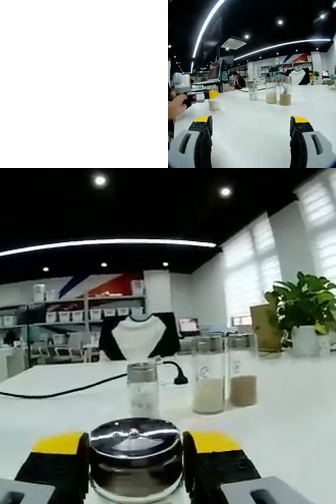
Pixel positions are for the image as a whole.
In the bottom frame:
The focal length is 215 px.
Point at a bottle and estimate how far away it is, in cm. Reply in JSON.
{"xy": [135, 502], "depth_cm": 7.2}
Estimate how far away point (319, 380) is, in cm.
37.5
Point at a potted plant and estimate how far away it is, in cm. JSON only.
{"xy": [304, 308], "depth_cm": 67.6}
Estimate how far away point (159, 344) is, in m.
1.189
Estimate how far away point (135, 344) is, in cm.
122.4
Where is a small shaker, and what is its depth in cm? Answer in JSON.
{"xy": [142, 388], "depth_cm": 29.1}
